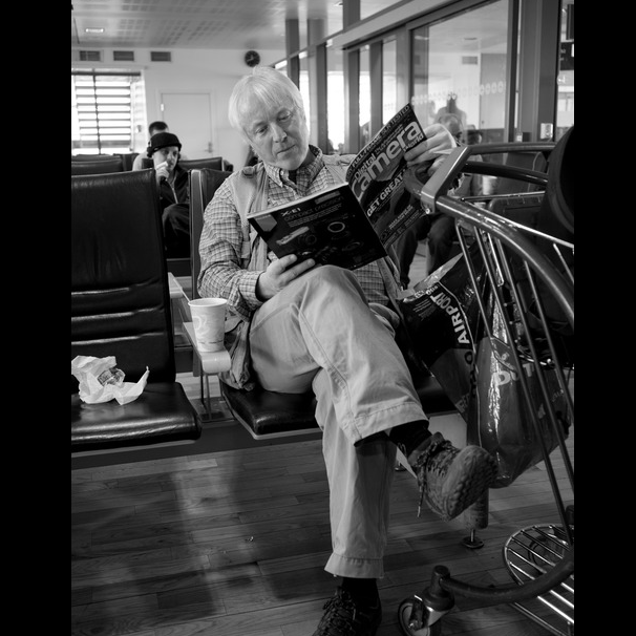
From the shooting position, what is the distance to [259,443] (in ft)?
5.96

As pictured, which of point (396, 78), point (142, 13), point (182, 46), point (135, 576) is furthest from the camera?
point (182, 46)

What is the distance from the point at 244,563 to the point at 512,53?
4740 millimetres

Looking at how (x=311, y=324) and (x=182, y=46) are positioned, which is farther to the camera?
(x=182, y=46)

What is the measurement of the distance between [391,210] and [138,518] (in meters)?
1.12

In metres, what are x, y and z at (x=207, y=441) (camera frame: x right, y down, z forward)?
(-0.27, 0.30, 1.82)

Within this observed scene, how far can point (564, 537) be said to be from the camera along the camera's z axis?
1.70m

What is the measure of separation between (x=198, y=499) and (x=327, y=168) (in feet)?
3.43

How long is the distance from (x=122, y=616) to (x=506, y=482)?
0.89m

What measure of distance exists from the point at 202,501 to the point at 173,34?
1279cm

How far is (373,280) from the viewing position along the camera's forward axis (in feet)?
6.58

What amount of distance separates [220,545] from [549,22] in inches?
176

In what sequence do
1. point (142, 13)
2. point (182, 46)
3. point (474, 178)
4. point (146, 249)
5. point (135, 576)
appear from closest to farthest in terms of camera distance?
1. point (135, 576)
2. point (146, 249)
3. point (474, 178)
4. point (142, 13)
5. point (182, 46)

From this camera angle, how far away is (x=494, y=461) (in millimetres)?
1379

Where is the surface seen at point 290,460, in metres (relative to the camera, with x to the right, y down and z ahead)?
(-0.09, 0.48, 2.53)

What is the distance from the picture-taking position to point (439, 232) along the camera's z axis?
190 inches

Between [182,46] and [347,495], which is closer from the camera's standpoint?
[347,495]

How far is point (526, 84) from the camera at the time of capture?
5386 mm

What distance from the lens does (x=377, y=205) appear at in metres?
1.80

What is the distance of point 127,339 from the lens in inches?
83.8

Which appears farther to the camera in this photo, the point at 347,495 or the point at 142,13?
the point at 142,13

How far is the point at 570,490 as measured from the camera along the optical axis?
7.42 ft

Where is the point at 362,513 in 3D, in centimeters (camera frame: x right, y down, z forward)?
(9, 39, 149)
